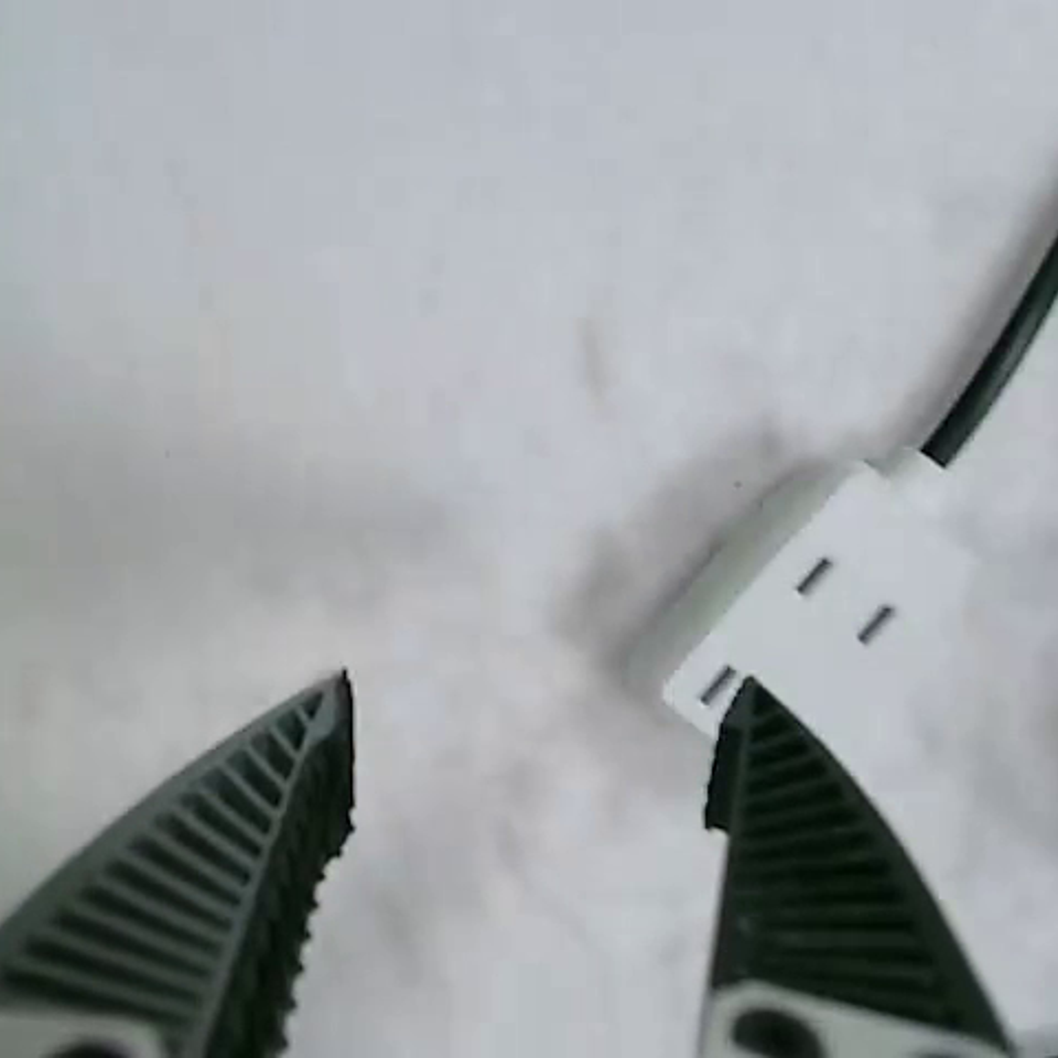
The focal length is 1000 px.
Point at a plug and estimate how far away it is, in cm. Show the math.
Pixel: (834, 594)
Edge pixels: (696, 726), (936, 499)
Span in pixels = sqrt((936 - 696)**2 + (726 - 499)**2) = 330 px
Physical span ~ 4.9 cm
Depth = focal length * physical span / span in pixels = 1000 * 4.9 / 330 = 14.8 cm
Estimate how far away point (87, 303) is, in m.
0.154
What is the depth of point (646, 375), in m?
0.149
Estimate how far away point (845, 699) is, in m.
0.157
